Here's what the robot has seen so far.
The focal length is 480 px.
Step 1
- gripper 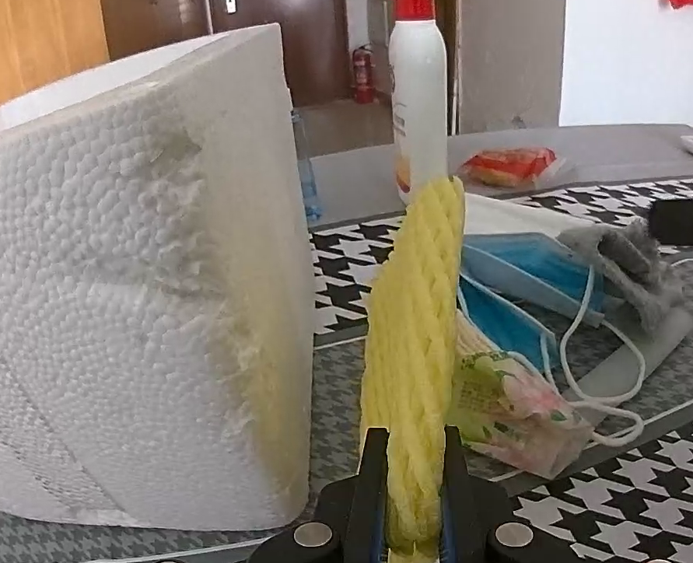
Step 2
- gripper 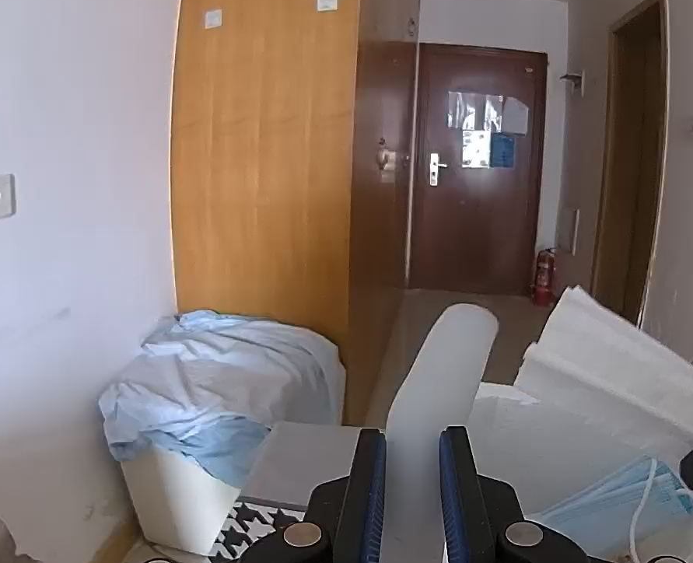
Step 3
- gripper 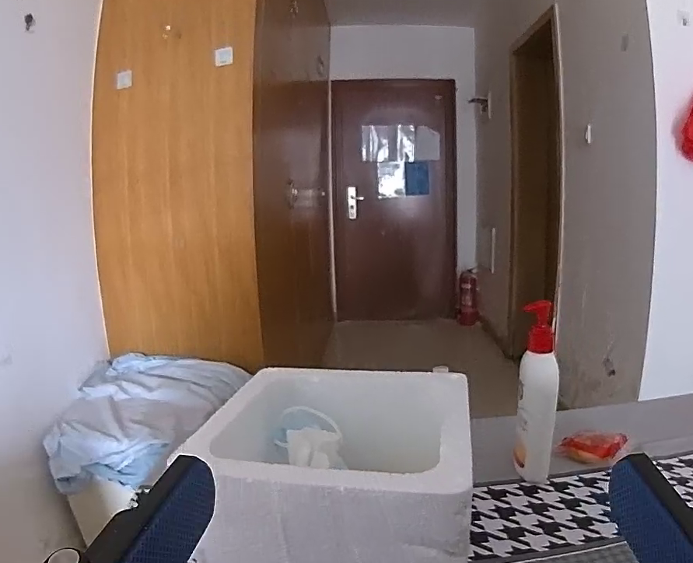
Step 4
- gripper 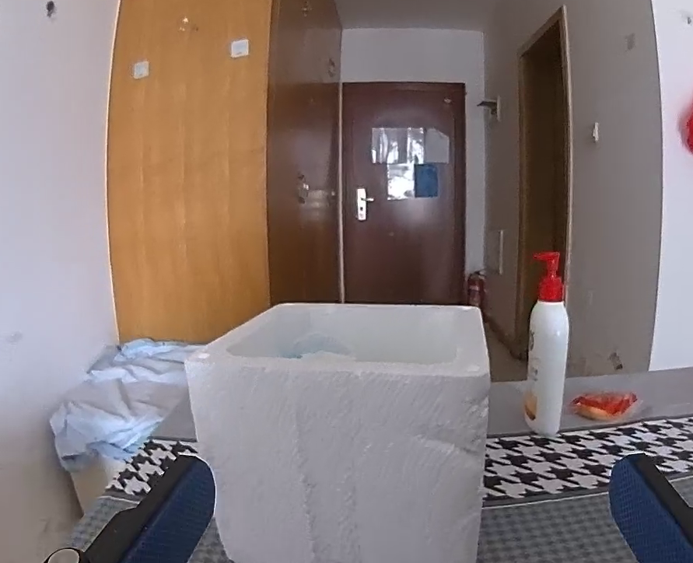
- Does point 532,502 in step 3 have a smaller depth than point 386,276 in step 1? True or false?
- False
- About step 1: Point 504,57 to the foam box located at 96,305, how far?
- Around 176.0 cm
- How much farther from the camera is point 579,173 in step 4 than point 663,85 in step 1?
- 68.8 cm
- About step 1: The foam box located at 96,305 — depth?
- Around 10.3 cm
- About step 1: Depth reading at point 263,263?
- Around 15.0 cm
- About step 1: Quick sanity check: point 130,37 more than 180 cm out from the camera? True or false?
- True
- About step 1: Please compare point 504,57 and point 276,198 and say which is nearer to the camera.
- Point 276,198
